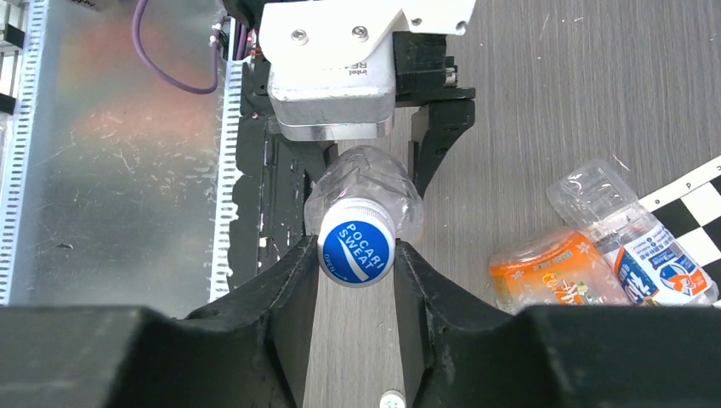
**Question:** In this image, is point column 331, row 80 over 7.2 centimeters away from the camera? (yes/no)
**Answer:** Yes

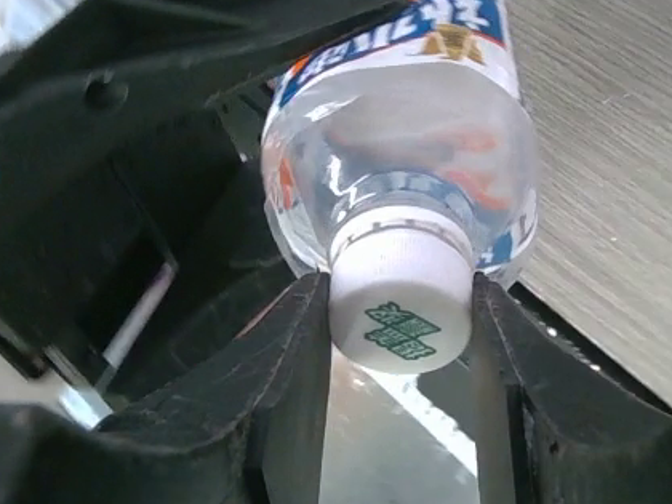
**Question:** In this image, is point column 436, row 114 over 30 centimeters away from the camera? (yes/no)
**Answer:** No

